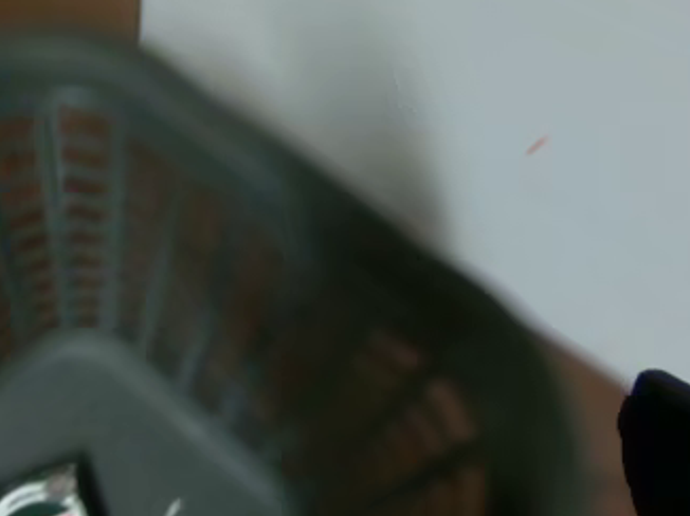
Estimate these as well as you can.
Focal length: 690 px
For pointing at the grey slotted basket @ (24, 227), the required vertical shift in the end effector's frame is down.
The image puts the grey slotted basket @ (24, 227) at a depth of 35.0cm.
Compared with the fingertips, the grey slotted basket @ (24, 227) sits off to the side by 13.3cm left.
